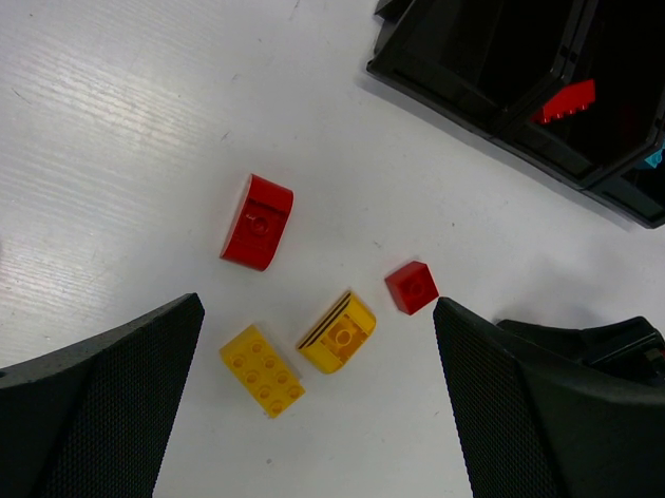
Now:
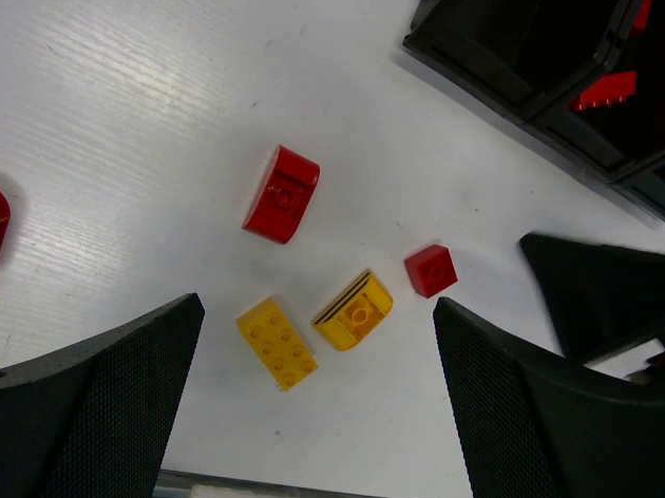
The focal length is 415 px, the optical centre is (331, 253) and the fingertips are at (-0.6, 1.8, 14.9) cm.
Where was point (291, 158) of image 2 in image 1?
[265, 186]
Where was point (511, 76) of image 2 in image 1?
[474, 94]
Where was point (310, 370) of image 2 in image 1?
[297, 396]
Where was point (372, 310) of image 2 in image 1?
[355, 331]
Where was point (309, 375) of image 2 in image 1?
[297, 400]
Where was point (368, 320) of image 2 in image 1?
[352, 341]
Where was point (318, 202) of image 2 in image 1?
[294, 227]
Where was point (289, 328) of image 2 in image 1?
[273, 354]
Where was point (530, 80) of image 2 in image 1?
[493, 97]
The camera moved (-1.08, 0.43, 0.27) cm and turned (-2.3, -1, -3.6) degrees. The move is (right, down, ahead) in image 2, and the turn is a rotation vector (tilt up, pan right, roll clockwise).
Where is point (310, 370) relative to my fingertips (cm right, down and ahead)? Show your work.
In image 1: (297, 396)
Lens distortion: small
Without the rotation = (297, 396) rotated by (2.3, 1, 3.6) degrees = (296, 375)
Parallax in x = 296 - 310 = -14 px
Pixels from centre = 296 - 331 = -35 px
Depth = (focal length × move right - pixels from centre × move ahead) / parallax = (415 × (-1.08) - (-35) × 0.27) / (-14) = (-448.2 - (-9.45)) / (-14) = -438.75 / (-14) = 31.3 cm
Right of the camera = (x - centre x) × depth / focal length = (310 - 331) × 31.3 / 415 = -1.6 cm
Down from the camera = (y - centre y) × depth / focal length = (370 - 253) × 31.3 / 415 = 8.8 cm
From the fingertips = (right, down, depth) - fingertips = (-1.6, 8.8, 31.3) - (-0.6, 1.8, 14.9) = (-1.0, 7.0, 16.4) cm
Between the fingers? no
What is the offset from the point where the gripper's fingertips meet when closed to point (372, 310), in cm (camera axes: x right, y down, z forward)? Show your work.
In image 1: (355, 331)
Lens distortion: small
Without the rotation = (355, 331) rotated by (2.3, 1, 3.6) degrees = (358, 316)
Parallax in x = 358 - 372 = -14 px
Pixels from centre = 358 - 331 = 27 px
Depth = (focal length × move right - pixels from centre × move ahead) / parallax = (415 × (-1.08) - 27 × 0.27) / (-14) = (-448.2 - 7.29) / (-14) = -455.49 / (-14) = 32.5 cm
Right of the camera = (x - centre x) × depth / focal length = (372 - 331) × 32.5 / 415 = 3.2 cm
Down from the camera = (y - centre y) × depth / focal length = (310 - 253) × 32.5 / 415 = 4.5 cm
From the fingertips = (right, down, depth) - fingertips = (3.2, 4.5, 32.5) - (-0.6, 1.8, 14.9) = (3.8, 2.7, 17.6) cm
Between the fingers? no
